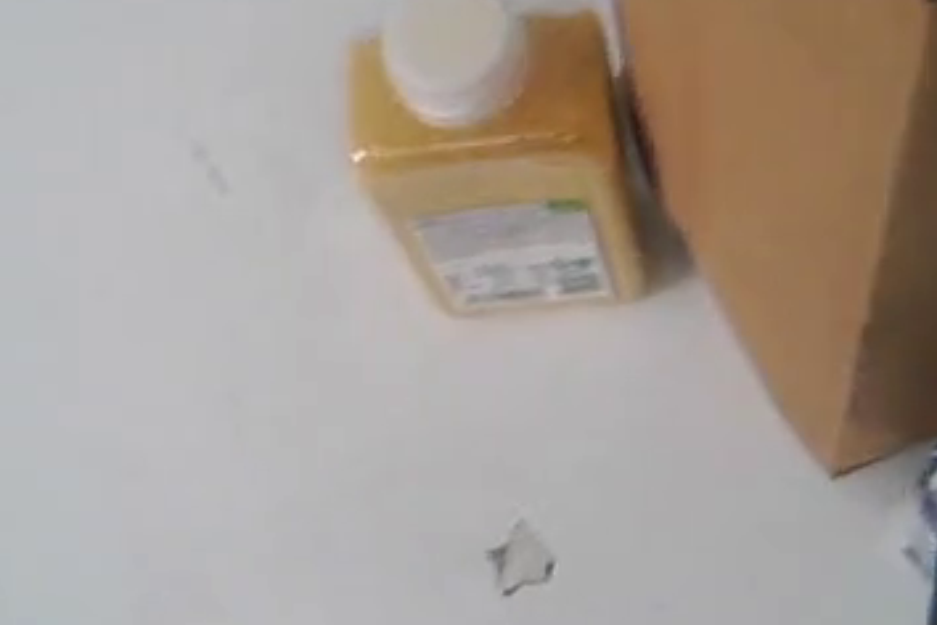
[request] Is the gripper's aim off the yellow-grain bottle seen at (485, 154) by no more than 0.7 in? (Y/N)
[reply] N
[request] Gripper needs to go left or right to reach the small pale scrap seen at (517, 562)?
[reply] right
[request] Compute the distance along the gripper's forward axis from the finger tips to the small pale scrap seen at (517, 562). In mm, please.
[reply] about 282 mm
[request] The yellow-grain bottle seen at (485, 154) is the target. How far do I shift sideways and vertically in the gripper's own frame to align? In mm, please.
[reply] 19 mm to the right / 37 mm down
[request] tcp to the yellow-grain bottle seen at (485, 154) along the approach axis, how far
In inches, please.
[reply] about 10.3 in
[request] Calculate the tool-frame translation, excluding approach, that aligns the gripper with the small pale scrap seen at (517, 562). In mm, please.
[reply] 34 mm to the right / 191 mm down
